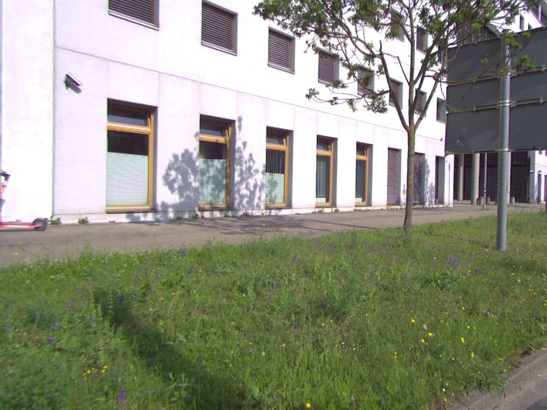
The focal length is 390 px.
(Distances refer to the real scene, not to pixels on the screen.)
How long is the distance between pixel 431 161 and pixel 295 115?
447 inches

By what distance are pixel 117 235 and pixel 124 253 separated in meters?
2.92

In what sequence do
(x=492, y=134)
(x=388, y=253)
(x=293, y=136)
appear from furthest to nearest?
(x=293, y=136) > (x=492, y=134) > (x=388, y=253)

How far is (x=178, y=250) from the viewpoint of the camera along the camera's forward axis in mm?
6054

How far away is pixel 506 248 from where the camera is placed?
803 cm

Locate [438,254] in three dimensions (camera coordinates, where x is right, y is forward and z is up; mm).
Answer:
(2996, 6845, -867)

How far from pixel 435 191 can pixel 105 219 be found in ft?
61.8

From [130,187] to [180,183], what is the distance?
1.41 meters

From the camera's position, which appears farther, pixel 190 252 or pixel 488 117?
pixel 488 117

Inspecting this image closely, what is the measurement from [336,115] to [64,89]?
10345 mm

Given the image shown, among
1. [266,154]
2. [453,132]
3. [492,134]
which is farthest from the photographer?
[266,154]

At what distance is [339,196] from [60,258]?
13238 mm

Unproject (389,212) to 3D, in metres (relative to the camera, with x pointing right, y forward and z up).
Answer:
(5.03, 16.48, -0.29)

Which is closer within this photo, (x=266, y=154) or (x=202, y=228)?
(x=202, y=228)

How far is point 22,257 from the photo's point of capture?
5336mm

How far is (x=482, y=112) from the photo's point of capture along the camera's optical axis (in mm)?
8627

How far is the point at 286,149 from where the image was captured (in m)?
15.1

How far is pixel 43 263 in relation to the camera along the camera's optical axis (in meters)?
4.81

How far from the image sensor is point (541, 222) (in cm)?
1282

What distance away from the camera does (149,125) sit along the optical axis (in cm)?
1160

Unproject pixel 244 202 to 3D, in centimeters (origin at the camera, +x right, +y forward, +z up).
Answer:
(-99, 1353, 10)

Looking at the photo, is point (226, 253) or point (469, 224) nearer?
point (226, 253)

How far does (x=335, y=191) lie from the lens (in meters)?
16.9
